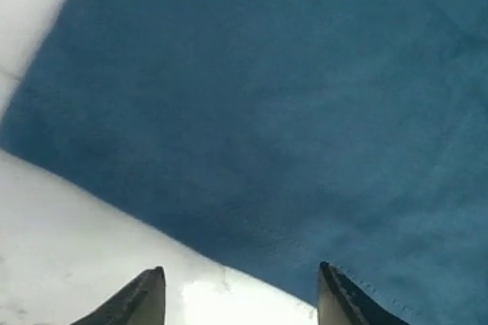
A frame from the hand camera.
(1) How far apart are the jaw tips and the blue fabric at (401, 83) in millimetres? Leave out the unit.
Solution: 80
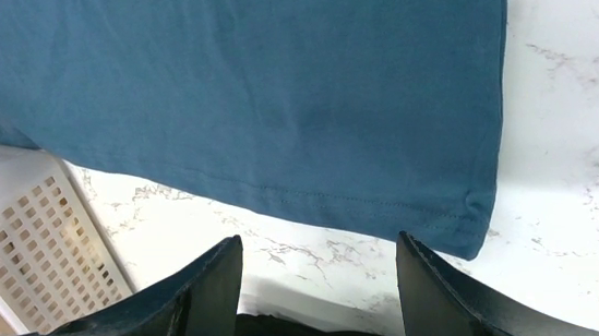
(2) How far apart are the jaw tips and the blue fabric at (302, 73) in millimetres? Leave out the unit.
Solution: 88
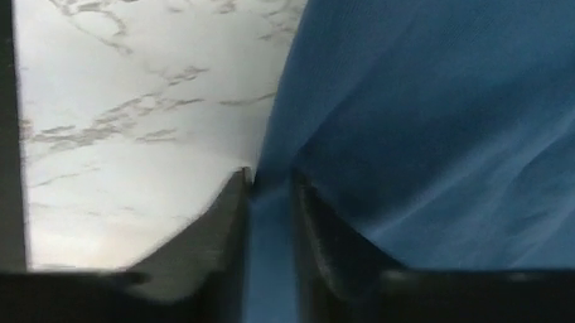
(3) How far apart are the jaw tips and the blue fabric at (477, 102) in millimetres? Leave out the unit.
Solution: 63
